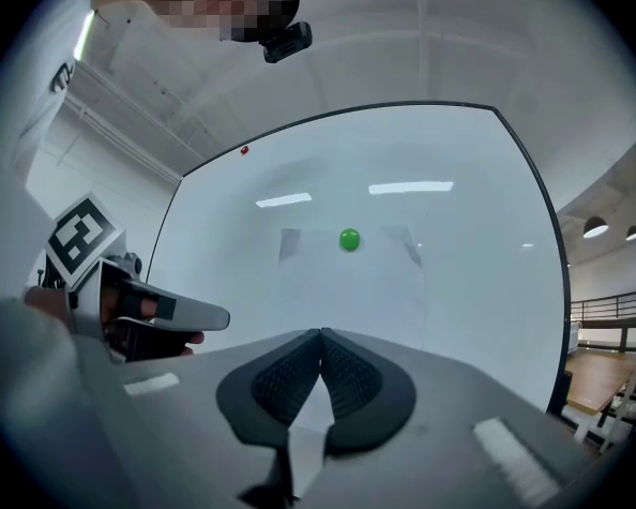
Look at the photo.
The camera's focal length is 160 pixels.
the depth at the magnet at (349,239)? Tell me briefly. Looks like 22.9 centimeters.
Find the distance between the paper at (347,280) and the camera. Tell me briefly. Around 22.0 centimeters.
i need the depth for the surface at (218,120)
Tell me briefly. 198.0 centimeters from the camera.
Which has the larger depth value, the surface at (312,126) or the surface at (425,223)? Tell me briefly. the surface at (312,126)
